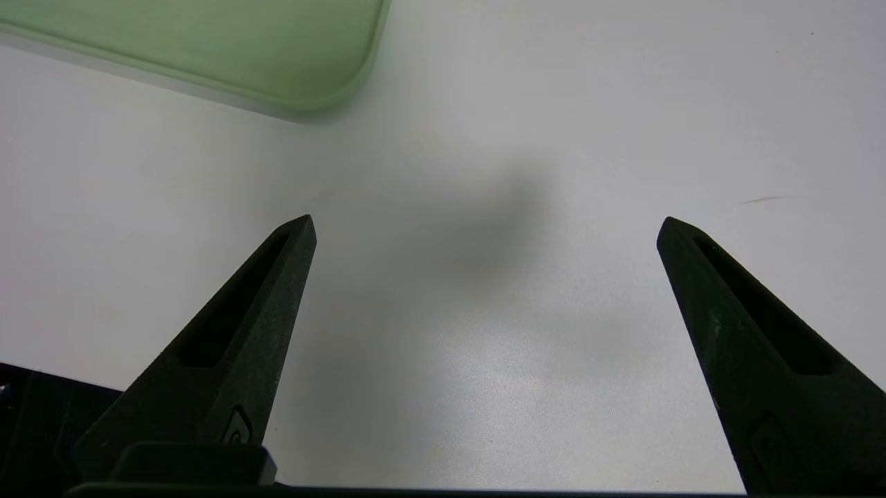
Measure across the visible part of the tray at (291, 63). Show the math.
Physical span: about 14.4 cm
Edges: (59, 59), (374, 59)
Span in the image = 374 - 59 = 315 px
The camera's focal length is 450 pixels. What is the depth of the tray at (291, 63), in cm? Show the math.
Depth = focal length * physical span / span in the image = 450 * 14.4 / 315 = 20.6 cm
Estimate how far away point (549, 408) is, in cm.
21.2
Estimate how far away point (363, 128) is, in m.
0.21
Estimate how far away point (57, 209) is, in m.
0.20
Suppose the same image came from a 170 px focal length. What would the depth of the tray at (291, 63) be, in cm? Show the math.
Depth = focal length * physical span / span in the image = 170 * 14.4 / 315 = 7.8 cm
